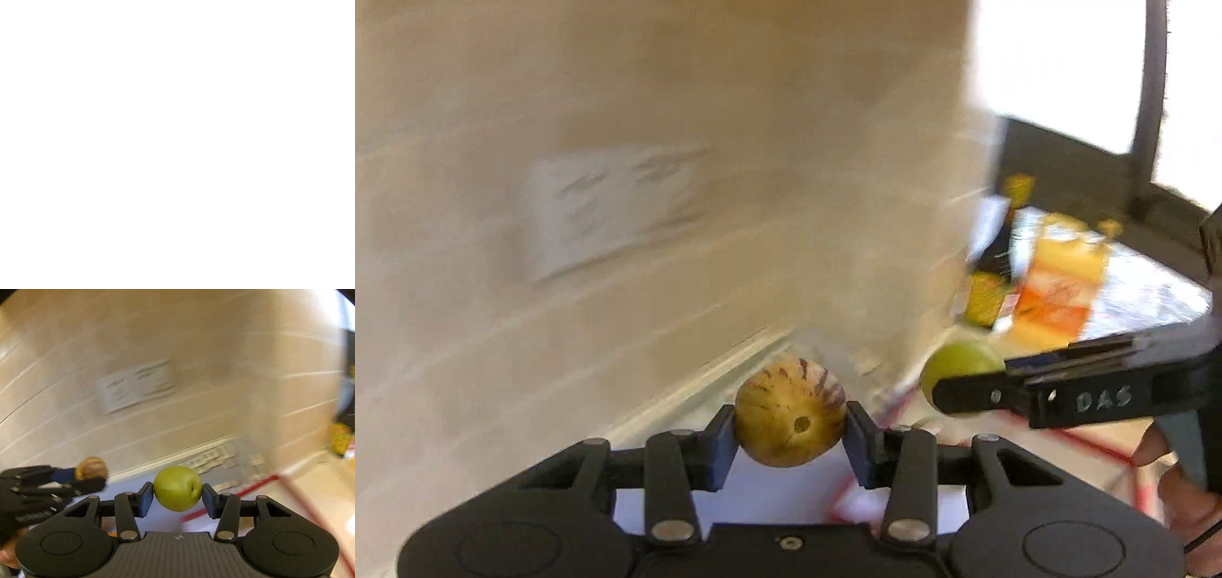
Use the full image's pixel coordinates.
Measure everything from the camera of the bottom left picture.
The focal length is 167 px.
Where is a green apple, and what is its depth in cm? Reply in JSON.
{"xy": [176, 488], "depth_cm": 12.4}
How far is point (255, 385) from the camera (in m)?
0.305
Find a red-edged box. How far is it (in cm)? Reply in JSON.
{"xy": [262, 482], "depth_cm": 31.2}
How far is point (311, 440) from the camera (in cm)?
33.8
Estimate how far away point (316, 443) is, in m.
0.351
